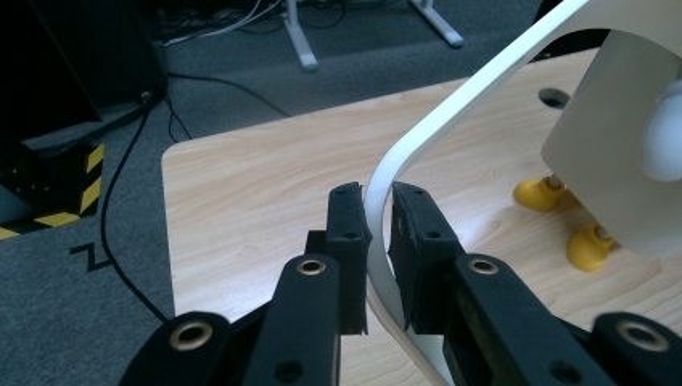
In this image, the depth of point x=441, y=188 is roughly 0.41 meters.
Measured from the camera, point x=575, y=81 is 0.54 meters away.
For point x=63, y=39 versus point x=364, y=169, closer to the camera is point x=364, y=169.
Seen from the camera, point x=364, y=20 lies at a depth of 1.85 meters.
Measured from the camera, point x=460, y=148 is 0.45 meters away.
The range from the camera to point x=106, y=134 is 1.30 meters.
